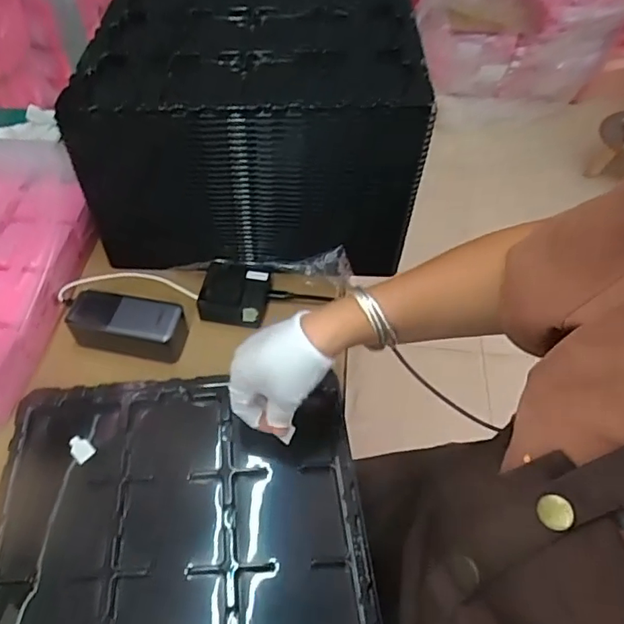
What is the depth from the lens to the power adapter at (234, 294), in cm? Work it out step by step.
Edge pixels: (201, 287), (268, 302)
Real span parallel to the image plane ≈ 8.4 cm
Span in the image = √((268 - 201)² + (302 - 287)²) = 69 px
Focal length ≈ 530 px
Distance = focal length × real span / span in the image = 530 × 8.4 / 69 = 64.5 cm
